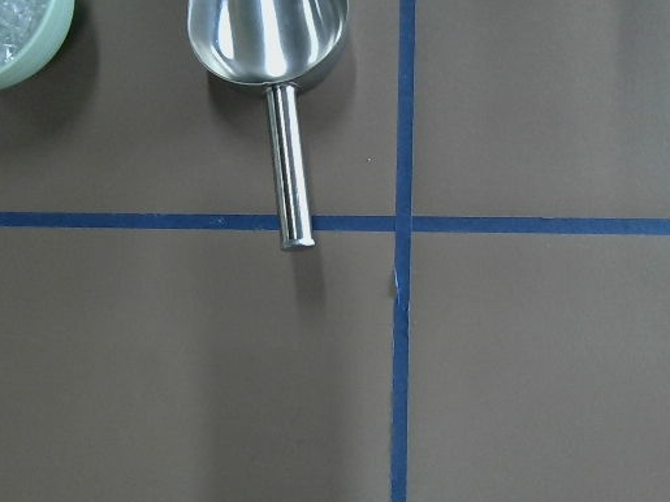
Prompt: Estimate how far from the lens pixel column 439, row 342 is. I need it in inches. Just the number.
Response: 14.8

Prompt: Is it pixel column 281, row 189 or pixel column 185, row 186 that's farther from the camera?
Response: pixel column 185, row 186

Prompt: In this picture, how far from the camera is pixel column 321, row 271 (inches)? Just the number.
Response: 15.2

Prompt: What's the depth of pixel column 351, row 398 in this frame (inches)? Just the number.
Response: 15.0

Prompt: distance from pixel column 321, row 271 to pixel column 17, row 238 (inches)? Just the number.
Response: 8.1

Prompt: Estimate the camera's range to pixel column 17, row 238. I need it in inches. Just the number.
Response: 16.2

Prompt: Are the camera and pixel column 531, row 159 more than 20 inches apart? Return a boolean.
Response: False

